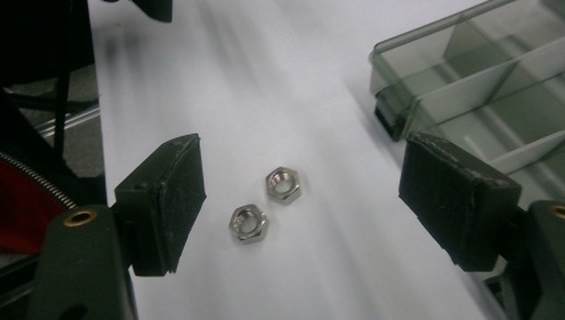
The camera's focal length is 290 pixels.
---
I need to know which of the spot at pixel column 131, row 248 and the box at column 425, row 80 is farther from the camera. the box at column 425, row 80
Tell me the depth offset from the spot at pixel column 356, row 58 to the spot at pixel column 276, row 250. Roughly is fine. -6 centimeters
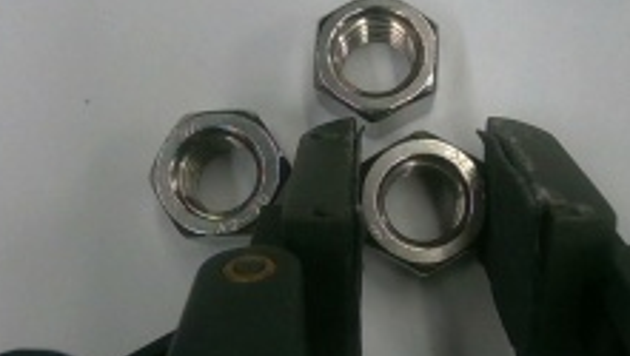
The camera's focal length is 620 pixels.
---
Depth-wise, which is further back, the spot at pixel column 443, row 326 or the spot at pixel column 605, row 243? the spot at pixel column 443, row 326
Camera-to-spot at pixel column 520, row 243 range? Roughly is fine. 8 centimeters
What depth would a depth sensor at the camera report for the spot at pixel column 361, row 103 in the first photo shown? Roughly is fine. 22 centimeters
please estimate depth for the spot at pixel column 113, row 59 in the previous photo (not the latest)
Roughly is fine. 28 centimeters
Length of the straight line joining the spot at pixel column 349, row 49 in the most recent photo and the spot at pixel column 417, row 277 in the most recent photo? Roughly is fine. 4 centimeters
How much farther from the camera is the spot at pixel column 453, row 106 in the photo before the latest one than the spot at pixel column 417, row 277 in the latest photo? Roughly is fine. 8 centimeters
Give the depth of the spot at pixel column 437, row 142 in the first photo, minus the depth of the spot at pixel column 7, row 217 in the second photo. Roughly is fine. -3 centimeters
